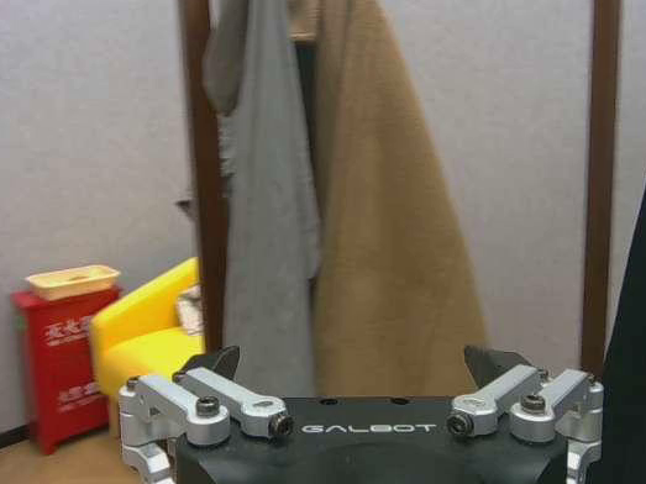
From this vantage point, how far off is the rack post at column 210, row 189?
From the lens, the rack post at column 210, row 189 is about 0.55 m away.
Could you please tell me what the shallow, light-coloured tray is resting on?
On the red box
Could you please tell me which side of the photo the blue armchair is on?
The armchair is yellow, and it's on the left.
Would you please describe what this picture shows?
A robot gripper is in front of grey and tan garments hanging from a rack with brown posts, with a yellow armchair and a red box with a tray on it to the left.
Estimate the camera's range to point column 544, row 146.
In camera coordinates, point column 544, row 146 has a depth of 1.74 m.
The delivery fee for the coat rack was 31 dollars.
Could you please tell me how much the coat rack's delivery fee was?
31 dollars
depth check: point column 547, row 100 beyond point column 105, row 101?
No
